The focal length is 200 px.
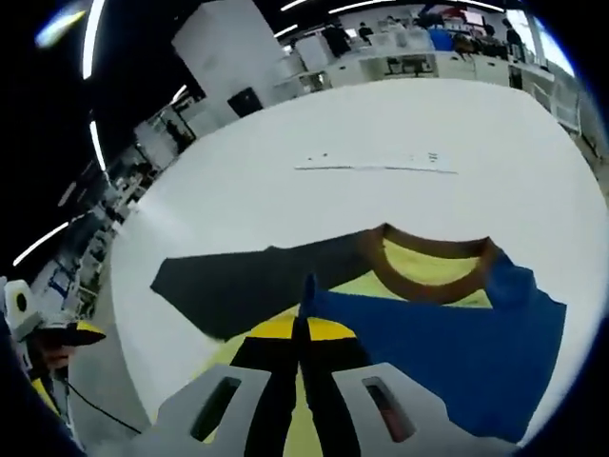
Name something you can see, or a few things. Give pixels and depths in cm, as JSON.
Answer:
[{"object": "brown collar", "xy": [434, 266], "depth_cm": 15.9}]

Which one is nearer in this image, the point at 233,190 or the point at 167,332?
the point at 167,332

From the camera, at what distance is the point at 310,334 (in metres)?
0.09

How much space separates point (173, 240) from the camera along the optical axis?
0.45 meters

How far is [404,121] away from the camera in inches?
13.49

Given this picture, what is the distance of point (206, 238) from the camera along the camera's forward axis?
1.215ft

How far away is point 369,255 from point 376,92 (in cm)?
59.9

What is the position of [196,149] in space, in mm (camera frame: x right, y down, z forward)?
(-747, -568, 1218)

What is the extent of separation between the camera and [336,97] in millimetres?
623

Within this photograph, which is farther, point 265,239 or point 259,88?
point 259,88

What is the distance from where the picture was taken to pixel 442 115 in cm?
30.6

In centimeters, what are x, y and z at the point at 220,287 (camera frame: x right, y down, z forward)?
(-11.8, 8.4, 26.8)

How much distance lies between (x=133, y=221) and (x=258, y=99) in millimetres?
2187

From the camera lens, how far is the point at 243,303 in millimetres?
233

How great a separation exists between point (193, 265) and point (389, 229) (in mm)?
329

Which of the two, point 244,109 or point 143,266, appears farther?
point 244,109

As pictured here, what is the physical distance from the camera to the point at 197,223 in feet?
1.42

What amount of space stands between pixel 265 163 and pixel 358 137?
0.739ft
